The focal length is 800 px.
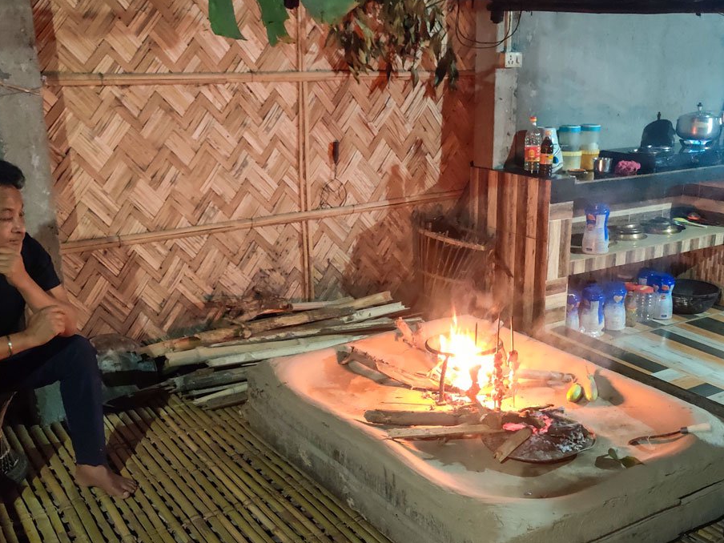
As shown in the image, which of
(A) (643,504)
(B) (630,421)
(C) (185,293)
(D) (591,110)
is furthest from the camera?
(D) (591,110)

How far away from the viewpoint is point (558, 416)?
3.26 metres

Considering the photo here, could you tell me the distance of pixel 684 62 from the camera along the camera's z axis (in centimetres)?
640

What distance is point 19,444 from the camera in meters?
3.92

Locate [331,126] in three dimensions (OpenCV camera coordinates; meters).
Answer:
(-0.19, -0.94, 5.23)

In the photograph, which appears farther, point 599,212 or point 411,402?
point 599,212

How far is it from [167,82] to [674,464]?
11.0ft

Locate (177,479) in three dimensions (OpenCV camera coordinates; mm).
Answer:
(-800, 907, 3564)

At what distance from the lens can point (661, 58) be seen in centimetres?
624

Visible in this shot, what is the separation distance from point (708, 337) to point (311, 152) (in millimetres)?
3160

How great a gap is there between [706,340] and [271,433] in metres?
3.45

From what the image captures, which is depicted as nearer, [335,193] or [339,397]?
[339,397]

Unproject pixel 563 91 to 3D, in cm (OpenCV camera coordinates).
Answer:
(150, -134, 582)

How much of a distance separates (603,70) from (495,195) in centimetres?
137

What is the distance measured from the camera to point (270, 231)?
5.17m

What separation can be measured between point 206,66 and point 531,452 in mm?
2993

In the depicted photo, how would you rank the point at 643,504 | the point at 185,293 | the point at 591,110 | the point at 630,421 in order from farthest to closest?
the point at 591,110
the point at 185,293
the point at 630,421
the point at 643,504

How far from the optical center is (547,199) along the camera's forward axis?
5218 mm

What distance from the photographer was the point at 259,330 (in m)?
4.85

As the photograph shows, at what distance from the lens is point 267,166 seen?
507cm

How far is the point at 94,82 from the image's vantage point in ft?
14.4

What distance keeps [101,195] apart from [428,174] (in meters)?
2.26

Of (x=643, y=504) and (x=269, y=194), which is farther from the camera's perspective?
(x=269, y=194)
